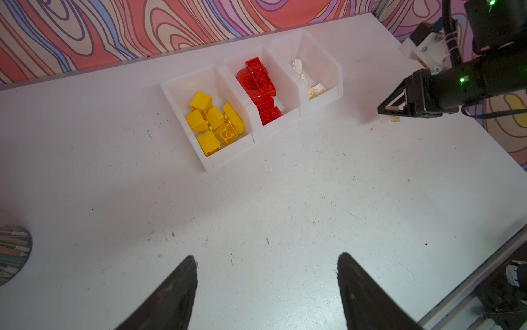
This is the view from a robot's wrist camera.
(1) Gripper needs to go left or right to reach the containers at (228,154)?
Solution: Left, I think.
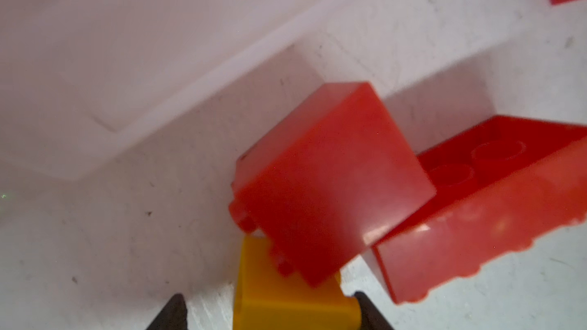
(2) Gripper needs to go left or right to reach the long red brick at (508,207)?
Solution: Right, I think.
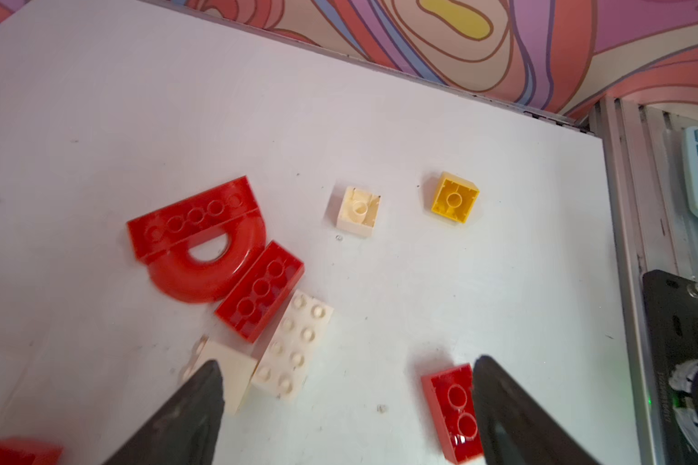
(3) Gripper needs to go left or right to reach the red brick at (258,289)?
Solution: Left, I think.
